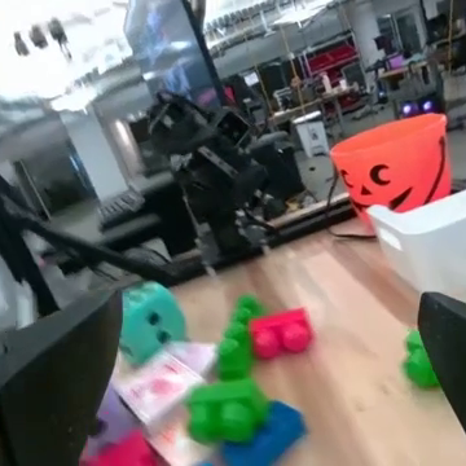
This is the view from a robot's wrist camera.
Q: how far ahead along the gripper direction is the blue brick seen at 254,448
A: About 14.2 centimeters
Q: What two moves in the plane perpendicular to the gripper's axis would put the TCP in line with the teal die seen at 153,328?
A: 11.1 centimeters to the left, then 23.6 centimeters down
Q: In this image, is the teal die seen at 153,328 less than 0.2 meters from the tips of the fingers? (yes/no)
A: No
